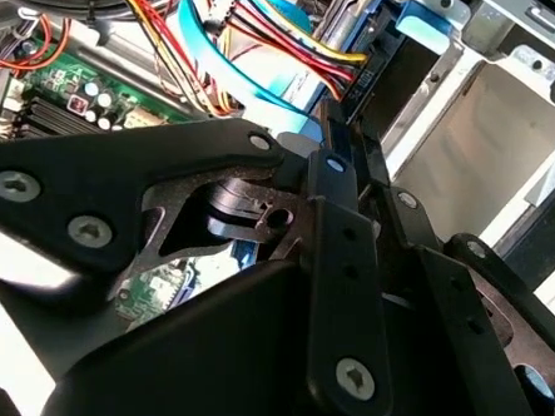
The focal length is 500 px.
> Report the depth value at pixel (331, 321).
approx. 7.3 cm
> What is the direct line distance between pixel (446, 1) and pixel (331, 321)?
approx. 11.0 cm
> Compute the depth of pixel (144, 290) in camera coordinates.
approx. 38.6 cm
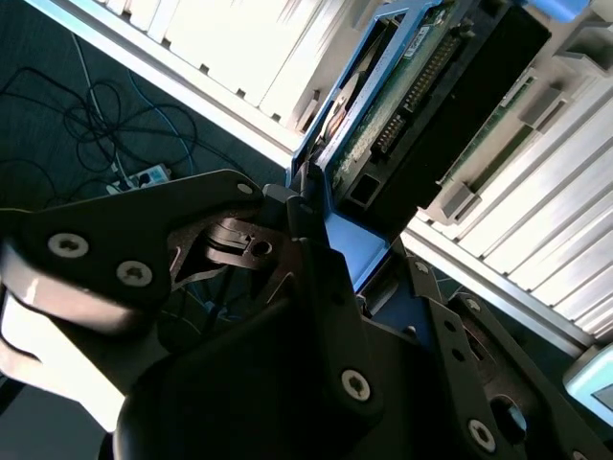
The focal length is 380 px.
> Report the depth value at pixel (182, 311).
approx. 159.6 cm
> What is the direct line distance between pixel (460, 89) and pixel (182, 311)?
approx. 163.9 cm
> Compute the depth of pixel (467, 22) in camera coordinates.
approx. 10.5 cm
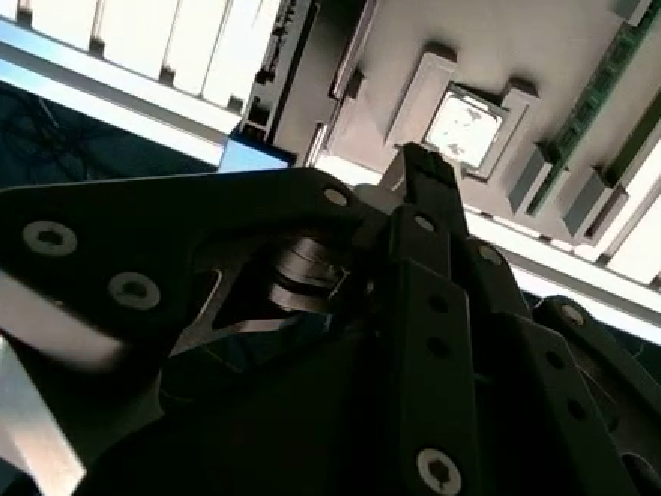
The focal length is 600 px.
> Report the depth value at pixel (287, 45).
approx. 15.9 cm
> What is the direct line distance between pixel (386, 227) and pixel (633, 163)?
approx. 23.4 cm
> Compute the depth of pixel (633, 163) in camera coordinates.
approx. 29.6 cm
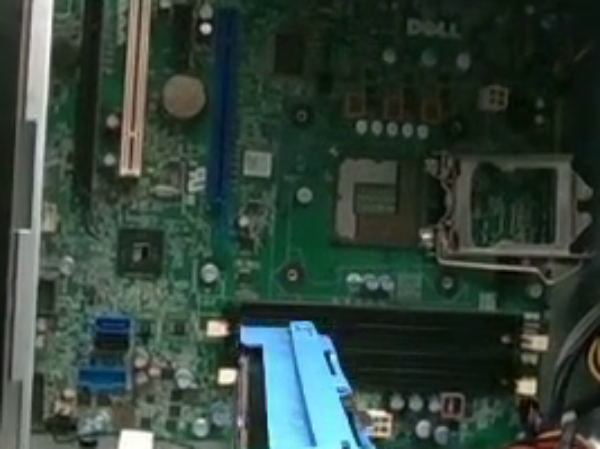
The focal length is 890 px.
> Report the depth value at pixel (102, 165).
approx. 40.1 cm
> What is the direct line distance between pixel (64, 254) and pixel (300, 10)?
approx. 15.8 cm
> Compute the depth of pixel (113, 7) in camera coordinates.
approx. 40.3 cm
